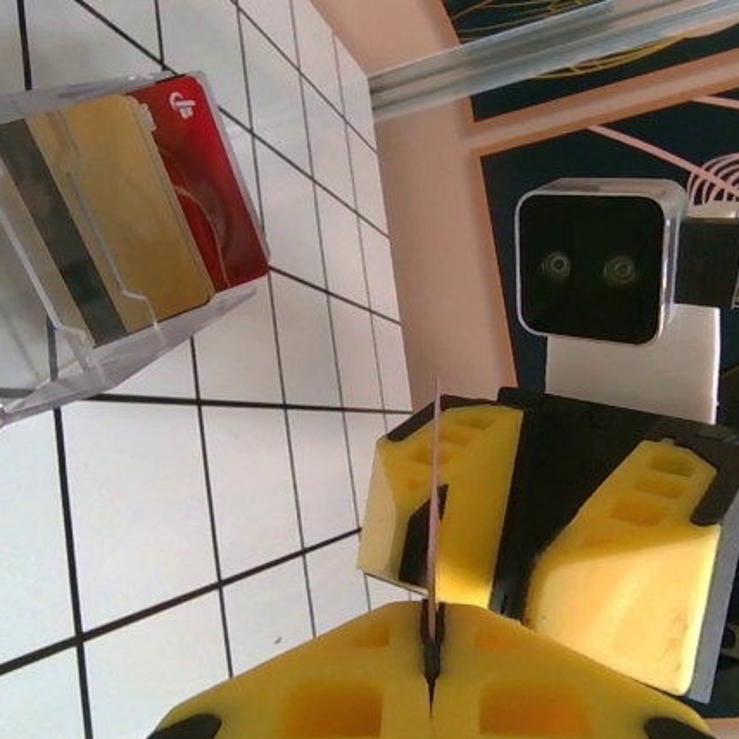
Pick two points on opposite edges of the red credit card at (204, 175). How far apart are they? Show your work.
Actual span ≈ 8.9 cm
Edge pixels: (164, 80), (250, 280)
Span in pixels = √((250 - 164)² + (280 - 80)²) = 218 px
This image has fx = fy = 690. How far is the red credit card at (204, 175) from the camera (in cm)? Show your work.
Distance from the camera = focal length × actual span / span in pixels = 690 × 8.9 / 218 = 28.2 cm
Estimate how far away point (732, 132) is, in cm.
73.9
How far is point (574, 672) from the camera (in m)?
0.071
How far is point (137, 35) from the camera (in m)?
0.377
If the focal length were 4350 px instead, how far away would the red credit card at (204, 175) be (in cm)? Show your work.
Distance from the camera = focal length × actual span / span in pixels = 4350 × 8.9 / 218 = 177.6 cm
